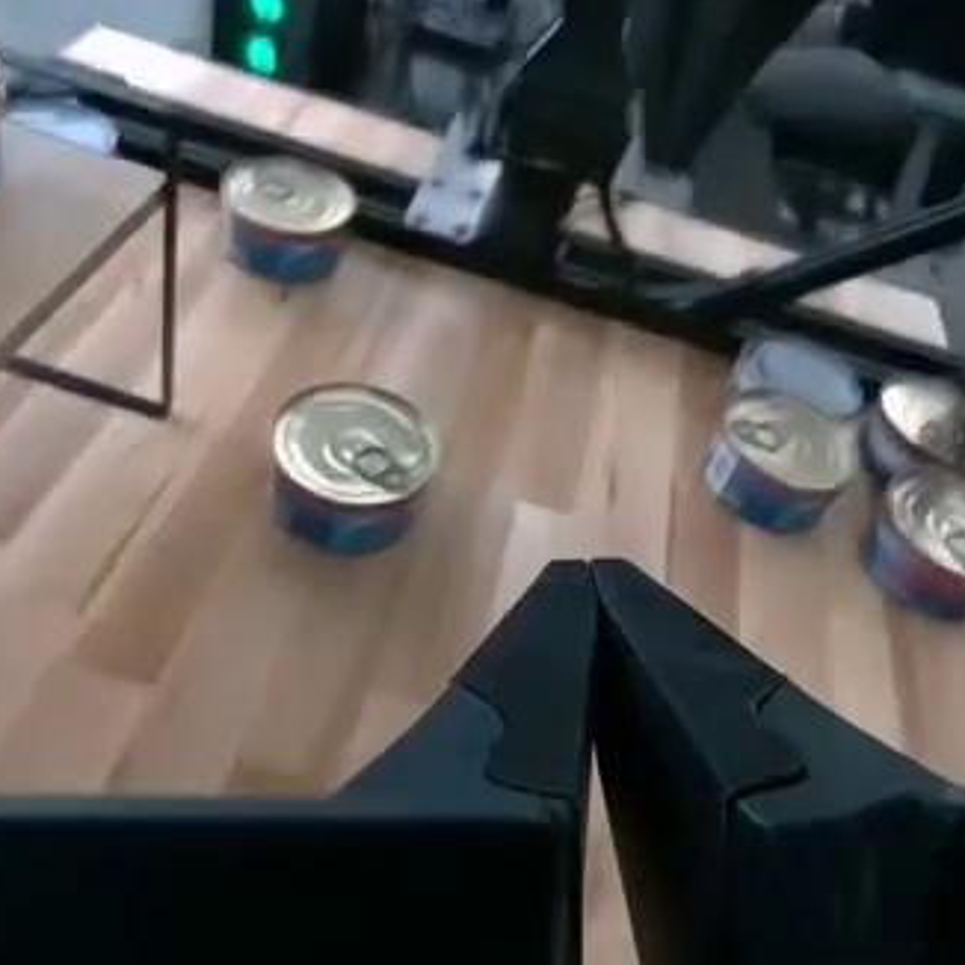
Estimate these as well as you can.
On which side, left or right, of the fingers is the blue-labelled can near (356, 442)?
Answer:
left
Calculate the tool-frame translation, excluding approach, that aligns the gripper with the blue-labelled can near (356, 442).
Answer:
left by 8.9cm / down by 11.1cm
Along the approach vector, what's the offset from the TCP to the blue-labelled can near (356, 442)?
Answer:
approx. 36.1cm
